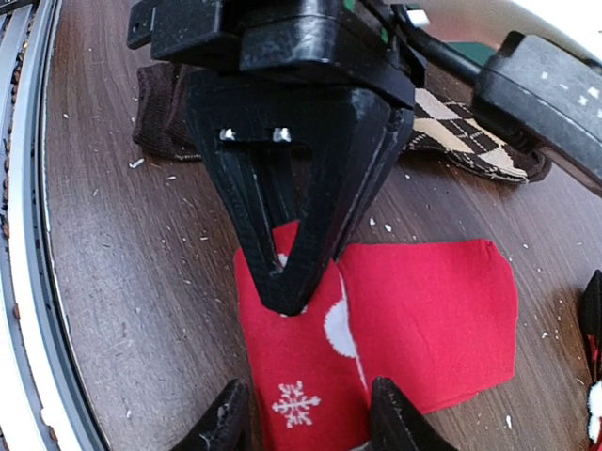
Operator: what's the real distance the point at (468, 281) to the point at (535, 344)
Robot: approx 79 mm
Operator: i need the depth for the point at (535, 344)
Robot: I'd estimate 163 mm.
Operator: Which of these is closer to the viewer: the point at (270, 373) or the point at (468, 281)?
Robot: That would be the point at (270, 373).
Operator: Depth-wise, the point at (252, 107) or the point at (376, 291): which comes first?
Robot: That's the point at (252, 107).
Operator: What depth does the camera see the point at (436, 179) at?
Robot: About 196 mm from the camera.
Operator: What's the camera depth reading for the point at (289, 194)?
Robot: It's 121 mm away.
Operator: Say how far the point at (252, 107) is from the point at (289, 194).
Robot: Just about 45 mm.
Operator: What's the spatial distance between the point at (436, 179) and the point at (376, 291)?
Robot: About 96 mm apart.
